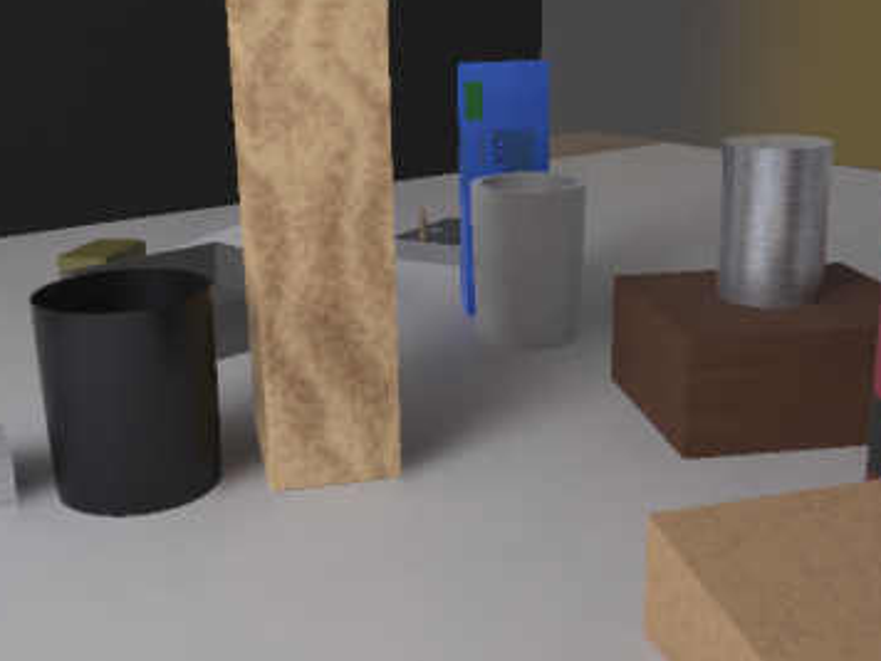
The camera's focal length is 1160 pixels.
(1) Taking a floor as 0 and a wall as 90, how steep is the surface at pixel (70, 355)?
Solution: around 90°
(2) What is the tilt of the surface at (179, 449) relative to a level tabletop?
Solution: around 88°
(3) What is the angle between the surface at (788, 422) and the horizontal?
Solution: around 90°
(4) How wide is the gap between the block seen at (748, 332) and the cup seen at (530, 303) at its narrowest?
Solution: around 47 mm
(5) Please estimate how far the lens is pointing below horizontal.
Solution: around 17°
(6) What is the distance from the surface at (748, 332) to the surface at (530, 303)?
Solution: around 146 mm
